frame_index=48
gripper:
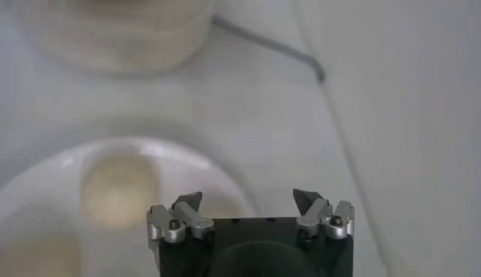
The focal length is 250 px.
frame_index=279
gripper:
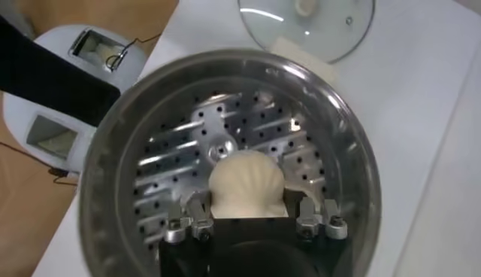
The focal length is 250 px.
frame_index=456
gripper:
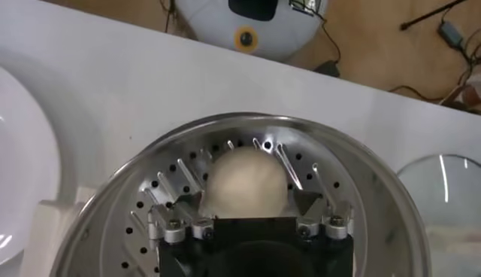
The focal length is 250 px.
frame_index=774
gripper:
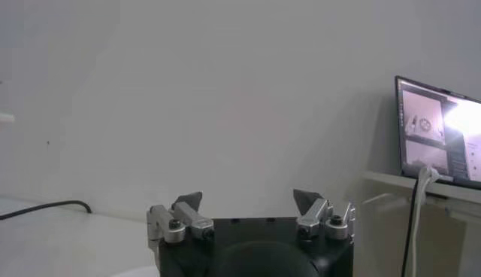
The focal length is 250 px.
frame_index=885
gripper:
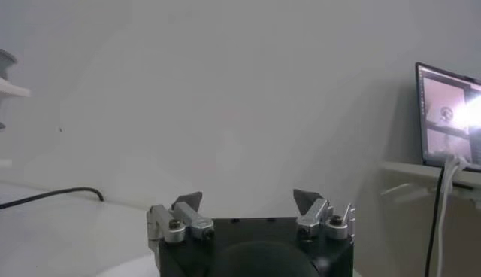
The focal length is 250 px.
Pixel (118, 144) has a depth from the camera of 533 millimeters.
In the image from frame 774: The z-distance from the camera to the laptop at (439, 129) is 574 millimeters.
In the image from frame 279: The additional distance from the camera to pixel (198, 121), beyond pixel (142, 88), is 51 millimeters.
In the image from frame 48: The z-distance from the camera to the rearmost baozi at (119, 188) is 295 millimeters.
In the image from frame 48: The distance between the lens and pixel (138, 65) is 364 millimeters.
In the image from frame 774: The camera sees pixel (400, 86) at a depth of 586 millimeters.
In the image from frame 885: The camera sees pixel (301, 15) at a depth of 565 millimeters.
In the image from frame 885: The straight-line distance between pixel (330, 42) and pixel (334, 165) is 289 millimeters.
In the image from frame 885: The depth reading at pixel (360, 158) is 591 millimeters.
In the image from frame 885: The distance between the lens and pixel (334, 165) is 585 millimeters.
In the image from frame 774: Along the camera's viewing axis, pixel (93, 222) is 493 millimeters out.
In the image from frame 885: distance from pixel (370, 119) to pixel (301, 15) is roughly 293 millimeters
